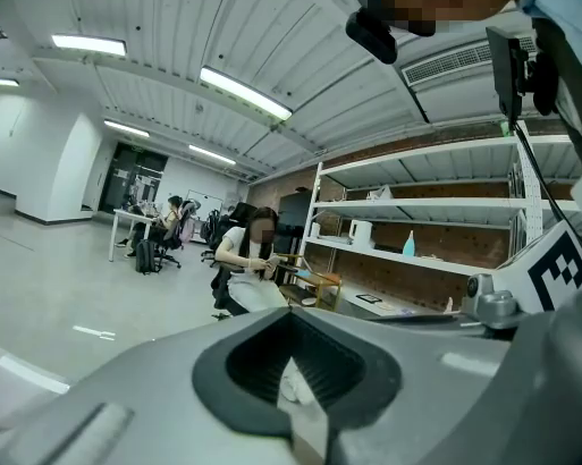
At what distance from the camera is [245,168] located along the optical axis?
4653 mm

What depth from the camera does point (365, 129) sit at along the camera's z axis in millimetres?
2202

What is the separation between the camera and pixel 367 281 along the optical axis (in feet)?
6.079

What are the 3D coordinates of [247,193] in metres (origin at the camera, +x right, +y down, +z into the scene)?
(-1.353, -1.225, 5.187)

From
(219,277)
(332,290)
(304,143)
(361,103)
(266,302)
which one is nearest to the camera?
(266,302)

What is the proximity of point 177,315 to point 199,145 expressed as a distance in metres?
3.664

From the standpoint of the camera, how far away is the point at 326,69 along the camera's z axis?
137.4 centimetres

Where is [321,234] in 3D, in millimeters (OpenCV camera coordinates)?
(470, 28, 2607)

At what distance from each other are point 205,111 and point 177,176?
231.5 centimetres

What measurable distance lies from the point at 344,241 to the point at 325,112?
1.832m

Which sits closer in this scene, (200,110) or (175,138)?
(200,110)

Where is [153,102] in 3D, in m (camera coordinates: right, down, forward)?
(-2.566, -2.391, 2.161)

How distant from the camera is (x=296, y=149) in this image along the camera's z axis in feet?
10.850

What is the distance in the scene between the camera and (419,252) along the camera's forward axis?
1446 mm

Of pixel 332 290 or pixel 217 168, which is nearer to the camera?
pixel 332 290

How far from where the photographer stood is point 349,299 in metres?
1.317

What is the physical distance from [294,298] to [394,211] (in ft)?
3.813

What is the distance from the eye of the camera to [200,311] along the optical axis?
1537 millimetres

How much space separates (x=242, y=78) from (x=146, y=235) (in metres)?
2.453

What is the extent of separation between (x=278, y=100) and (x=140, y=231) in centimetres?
282.1

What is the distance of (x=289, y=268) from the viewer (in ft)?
4.679

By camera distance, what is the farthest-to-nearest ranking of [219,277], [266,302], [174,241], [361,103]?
1. [174,241]
2. [361,103]
3. [219,277]
4. [266,302]

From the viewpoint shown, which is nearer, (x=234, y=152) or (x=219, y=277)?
(x=219, y=277)
